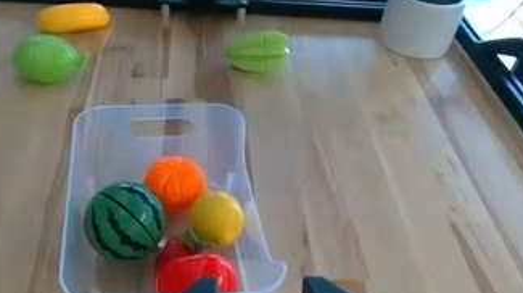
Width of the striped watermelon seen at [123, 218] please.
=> My estimate is 6.0 centimeters.
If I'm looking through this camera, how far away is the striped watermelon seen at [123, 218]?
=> I'd estimate 38.6 centimeters.
